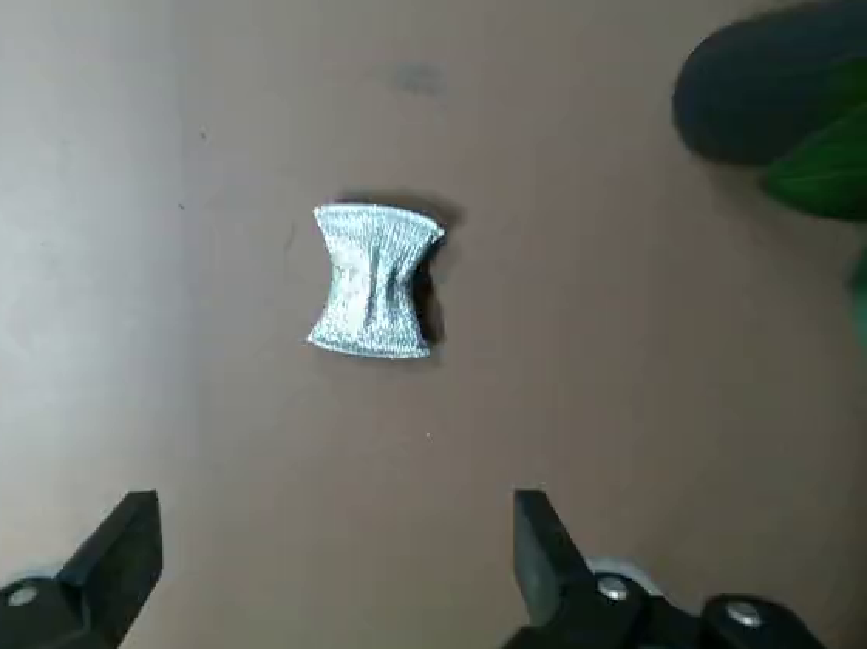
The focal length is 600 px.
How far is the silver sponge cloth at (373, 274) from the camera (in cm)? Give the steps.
True size ≈ 11.8 cm
Endpoints: (366, 355), (381, 204)
Size in pixels = √((381 − 366)² + (355 − 204)²) = 152 px
Distance = focal length × true size / size in pixels = 600 × 11.8 / 152 = 46.6 cm
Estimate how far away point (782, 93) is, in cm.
32.3
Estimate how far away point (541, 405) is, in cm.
49.4
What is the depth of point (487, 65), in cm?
42.1
